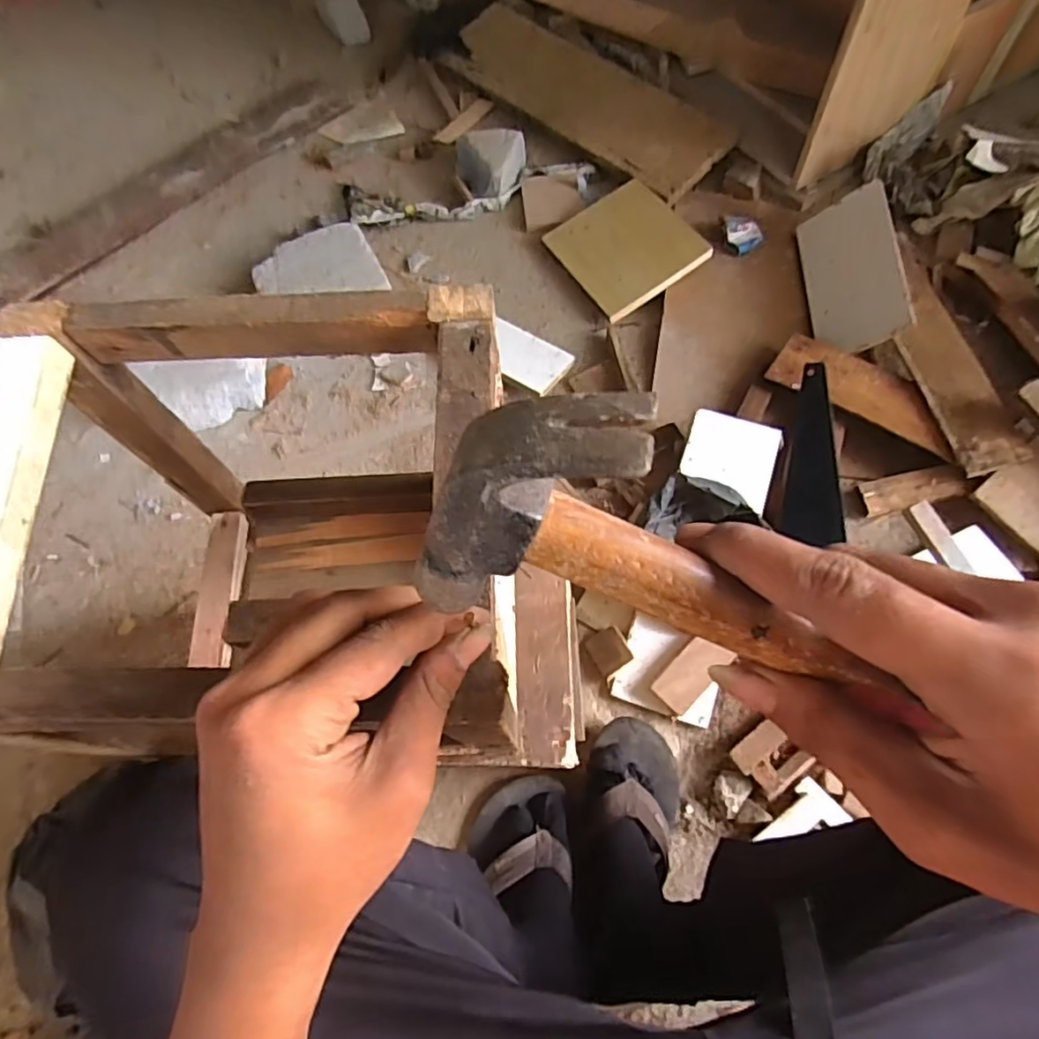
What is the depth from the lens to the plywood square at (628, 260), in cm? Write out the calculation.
Opposite edges: (577, 283), (676, 213)
Physical size parallel to the image plane: about 20.6 cm
Size in the image = sqrt((676 - 577)^2 + (283 - 213)^2) = 121 px
Focal length: about 630 px
Depth = focal length * physical size / size in the image = 630 * 20.6 / 121 = 107.3 cm
